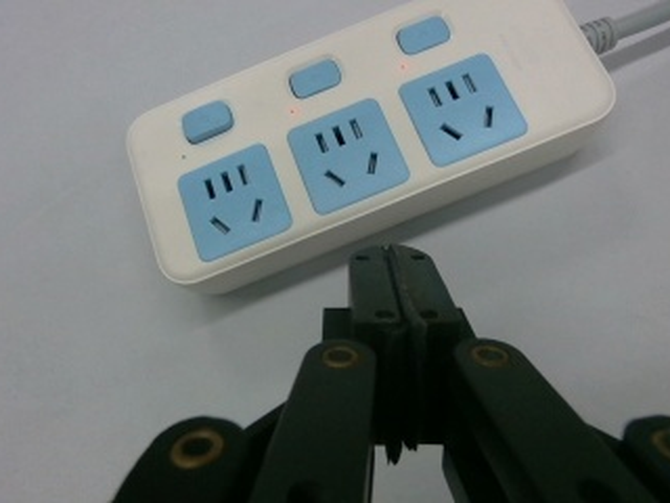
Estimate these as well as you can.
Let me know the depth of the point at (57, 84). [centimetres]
The point at (57, 84) sits about 21.9 centimetres away.
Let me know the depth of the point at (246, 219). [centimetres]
The point at (246, 219) sits about 15.5 centimetres away.
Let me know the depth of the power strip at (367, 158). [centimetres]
The power strip at (367, 158) sits about 15.4 centimetres away.
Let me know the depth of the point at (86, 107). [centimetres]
The point at (86, 107) sits about 21.4 centimetres away.
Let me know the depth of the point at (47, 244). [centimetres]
The point at (47, 244) sits about 19.9 centimetres away.
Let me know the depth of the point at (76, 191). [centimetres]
The point at (76, 191) sits about 20.4 centimetres away.
